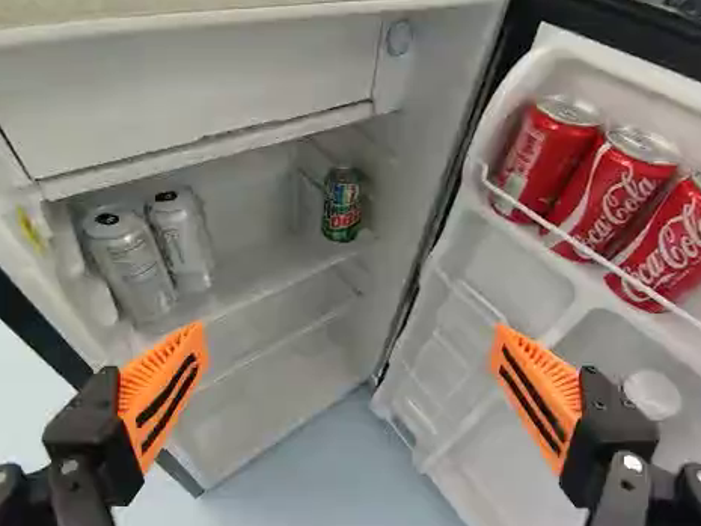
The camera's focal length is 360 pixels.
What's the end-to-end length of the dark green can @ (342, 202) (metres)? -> 0.119 m
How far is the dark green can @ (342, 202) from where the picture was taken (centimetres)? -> 54.7 cm
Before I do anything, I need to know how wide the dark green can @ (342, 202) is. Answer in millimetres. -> 61 mm
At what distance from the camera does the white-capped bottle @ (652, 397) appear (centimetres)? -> 30.7 cm
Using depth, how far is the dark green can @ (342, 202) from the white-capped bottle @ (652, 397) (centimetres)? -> 41.5 cm
